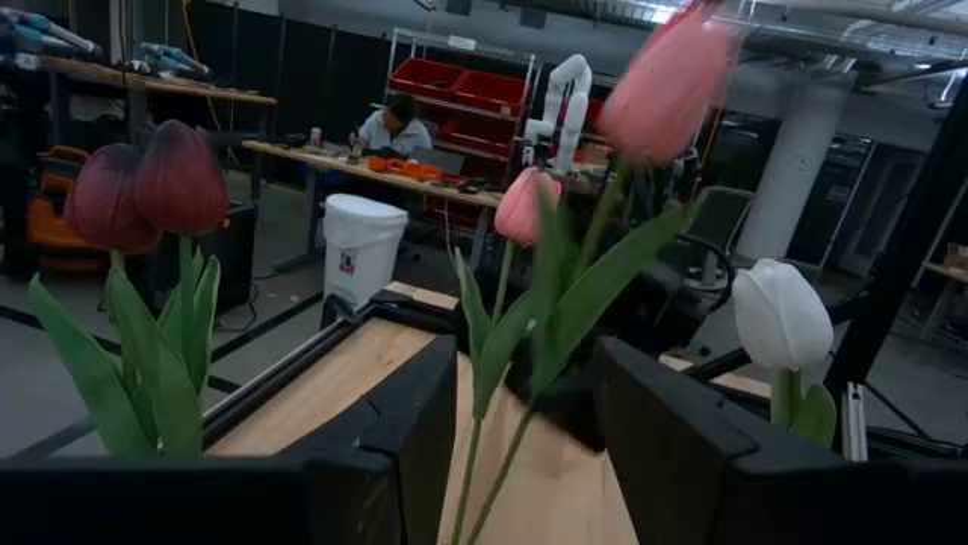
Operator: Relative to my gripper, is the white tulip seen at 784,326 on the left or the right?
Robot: Right
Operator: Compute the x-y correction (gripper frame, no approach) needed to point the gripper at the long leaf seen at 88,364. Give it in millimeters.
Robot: 178 millimeters left, 48 millimeters down
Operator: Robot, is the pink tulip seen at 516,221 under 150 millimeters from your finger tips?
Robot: No
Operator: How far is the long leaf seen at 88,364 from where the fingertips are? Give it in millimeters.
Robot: 201 millimeters
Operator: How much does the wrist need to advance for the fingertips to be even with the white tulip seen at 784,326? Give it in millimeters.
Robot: 88 millimeters
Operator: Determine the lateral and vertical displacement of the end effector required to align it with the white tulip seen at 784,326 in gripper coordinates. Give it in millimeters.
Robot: 114 millimeters right, 34 millimeters down
